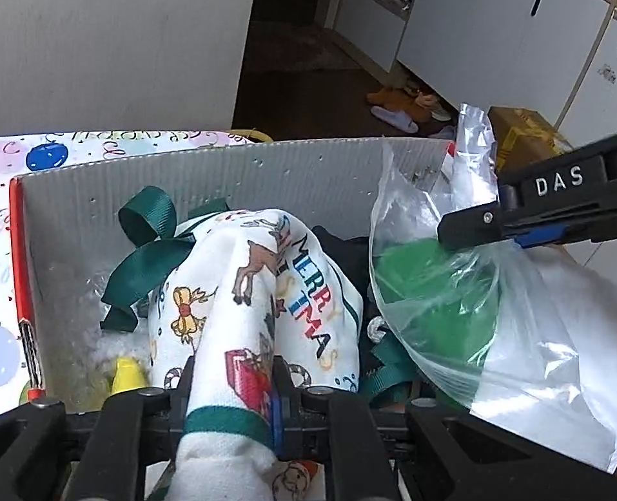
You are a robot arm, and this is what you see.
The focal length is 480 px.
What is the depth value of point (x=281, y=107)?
77.4 inches.

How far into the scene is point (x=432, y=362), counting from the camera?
7.2 inches.

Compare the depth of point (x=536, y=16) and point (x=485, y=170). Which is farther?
Point (x=536, y=16).

